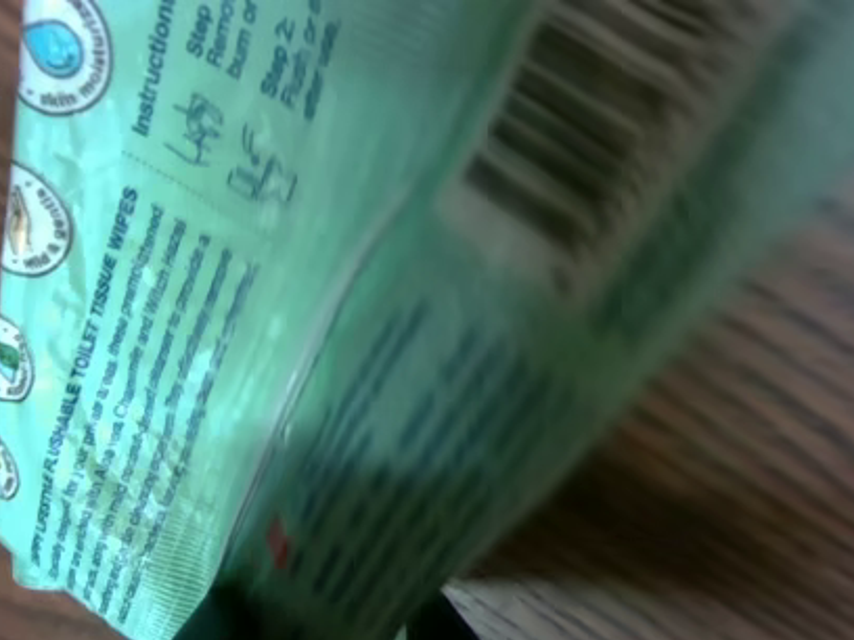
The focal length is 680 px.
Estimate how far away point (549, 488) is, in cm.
9.5
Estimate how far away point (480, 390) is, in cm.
7.8
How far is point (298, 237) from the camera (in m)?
0.083
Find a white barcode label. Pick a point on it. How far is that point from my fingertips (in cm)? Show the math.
Where the fingertips would meet: pixel (346, 622), depth ≈ 9.5 cm
White barcode label: pixel (635, 65), depth ≈ 7.0 cm
Ahead = object depth - fingertip depth = 7.0 - 9.5 = -2.5 cm
Right of the fingertips ≈ 3.0 cm
Down from the fingertips ≈ -6.7 cm
Total distance = √(ahead² + right² + down²) = √((-2.5)² + 3.0² + (-6.7)²) = 7.8 cm
